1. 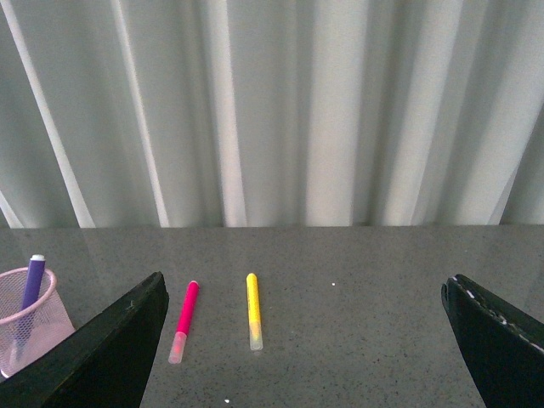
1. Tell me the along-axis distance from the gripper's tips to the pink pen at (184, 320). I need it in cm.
~23.6cm
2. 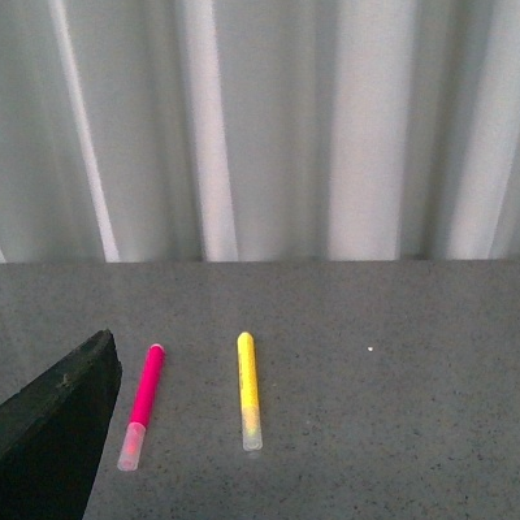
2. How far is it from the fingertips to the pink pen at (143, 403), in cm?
~39.1cm
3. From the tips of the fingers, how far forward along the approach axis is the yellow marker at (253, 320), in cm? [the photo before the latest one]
~23.6cm
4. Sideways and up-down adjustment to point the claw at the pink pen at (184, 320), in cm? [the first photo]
Left by 12.5cm; down by 28.2cm
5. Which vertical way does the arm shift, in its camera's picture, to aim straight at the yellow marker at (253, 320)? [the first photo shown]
Down
